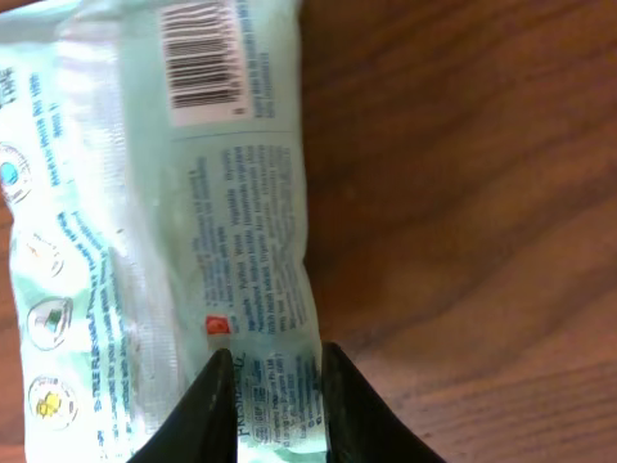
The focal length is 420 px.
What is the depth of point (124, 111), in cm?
8.7
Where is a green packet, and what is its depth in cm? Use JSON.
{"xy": [133, 95], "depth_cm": 8.6}
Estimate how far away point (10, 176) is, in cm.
9.8
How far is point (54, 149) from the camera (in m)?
0.093
